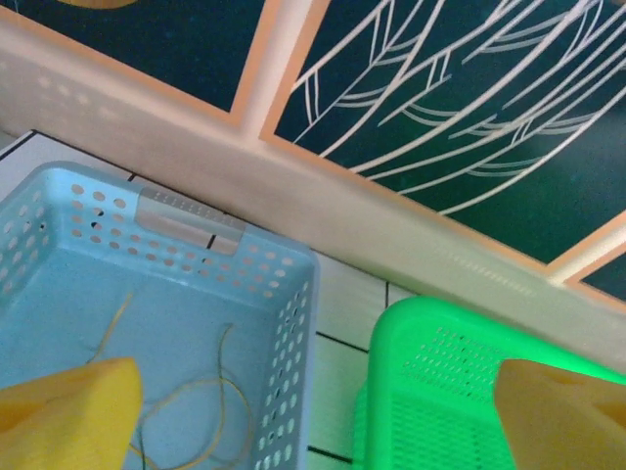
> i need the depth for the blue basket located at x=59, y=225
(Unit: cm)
29.0cm
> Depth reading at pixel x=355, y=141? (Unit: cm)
33.6cm
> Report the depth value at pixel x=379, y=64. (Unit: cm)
28.9cm
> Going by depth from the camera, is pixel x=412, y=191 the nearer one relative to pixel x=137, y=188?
no
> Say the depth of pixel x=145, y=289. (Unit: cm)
31.5cm
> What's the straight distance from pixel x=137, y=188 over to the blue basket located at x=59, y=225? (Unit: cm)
7.0cm
